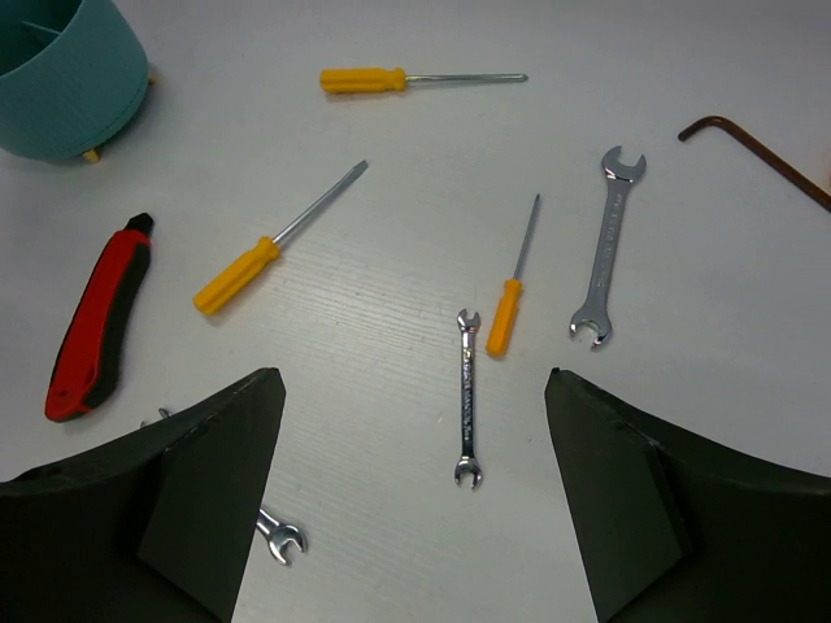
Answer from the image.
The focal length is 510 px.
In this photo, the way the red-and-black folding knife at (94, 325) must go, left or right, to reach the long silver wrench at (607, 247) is right.
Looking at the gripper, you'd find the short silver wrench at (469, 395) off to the right in this shot.
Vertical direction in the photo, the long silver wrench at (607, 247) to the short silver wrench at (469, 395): down.
